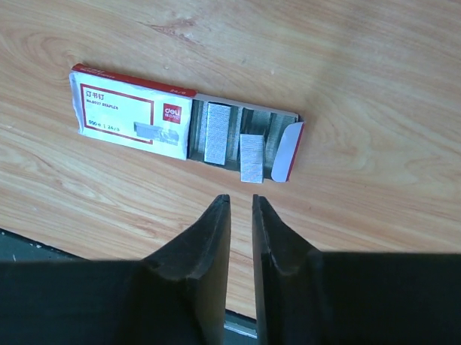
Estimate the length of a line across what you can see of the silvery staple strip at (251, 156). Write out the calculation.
Actual span: about 2.6 cm
Opposite edges: (251, 134), (251, 182)
Apparent span = 182 - 134 = 48 px
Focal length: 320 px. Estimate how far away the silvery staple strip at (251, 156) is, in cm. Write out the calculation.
Distance = focal length * actual span / apparent span = 320 * 2.6 / 48 = 17.3 cm
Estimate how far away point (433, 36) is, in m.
0.141
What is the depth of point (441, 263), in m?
0.033
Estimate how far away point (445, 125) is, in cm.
15.9
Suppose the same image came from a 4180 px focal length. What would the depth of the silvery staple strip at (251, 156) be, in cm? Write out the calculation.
Distance = focal length * actual span / apparent span = 4180 * 2.6 / 48 = 226.4 cm
